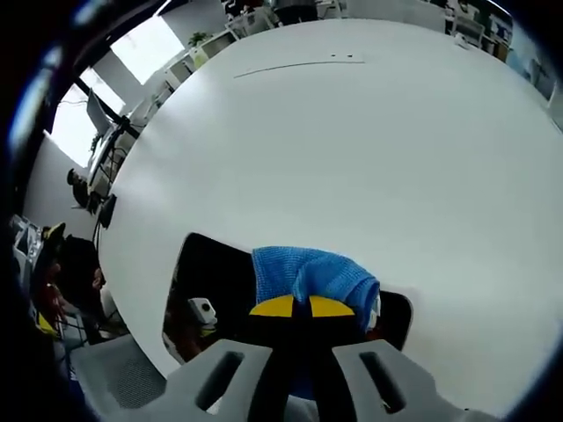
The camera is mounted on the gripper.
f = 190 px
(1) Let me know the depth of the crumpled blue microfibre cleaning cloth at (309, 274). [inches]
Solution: 4.4
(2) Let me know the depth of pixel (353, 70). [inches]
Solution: 8.8
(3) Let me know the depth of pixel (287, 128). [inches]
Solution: 8.1
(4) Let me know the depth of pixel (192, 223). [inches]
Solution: 7.9
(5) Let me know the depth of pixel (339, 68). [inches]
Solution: 9.2
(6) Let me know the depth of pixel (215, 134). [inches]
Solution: 10.0
